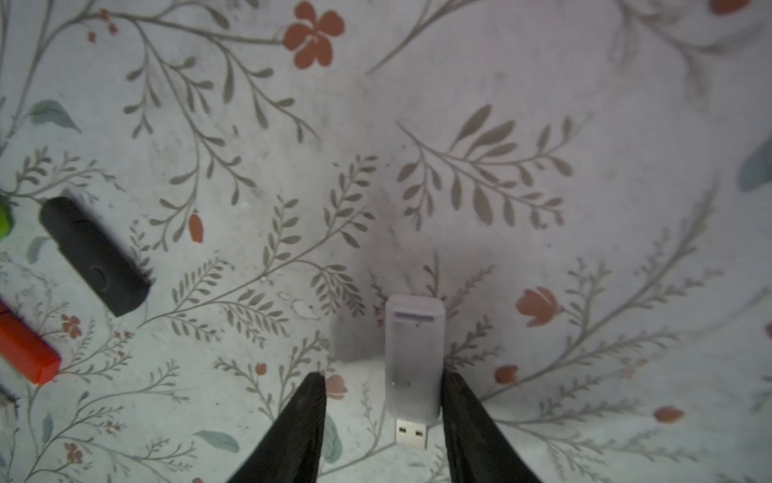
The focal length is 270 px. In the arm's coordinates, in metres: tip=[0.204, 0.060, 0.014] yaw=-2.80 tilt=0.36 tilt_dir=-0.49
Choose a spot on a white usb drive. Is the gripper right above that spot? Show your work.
White usb drive: pixel (413, 360)
Going straight down, the gripper lands at: (384, 390)
Offset right in the image ≈ 0.010 m
Offset up in the image ≈ 0.012 m
Image right, in the arm's axes = (cos(yaw), sin(yaw)) = (cos(-2.80), sin(-2.80)) = (-0.942, -0.335)
Image up, in the arm's axes = (-sin(yaw), cos(yaw)) = (0.335, -0.942)
Move = offset right × image right + offset up × image up = 0.010 × (-0.942, -0.335) + 0.012 × (0.335, -0.942) = (-0.005, -0.015) m
New position = tip + move = (0.204, 0.060) + (-0.005, -0.015) = (0.199, 0.045) m
Length of the move = √((-0.005)² + (-0.015)²) = 0.016 m
Lined up (within 0.02 m)? 0.016 < 0.02, so yes
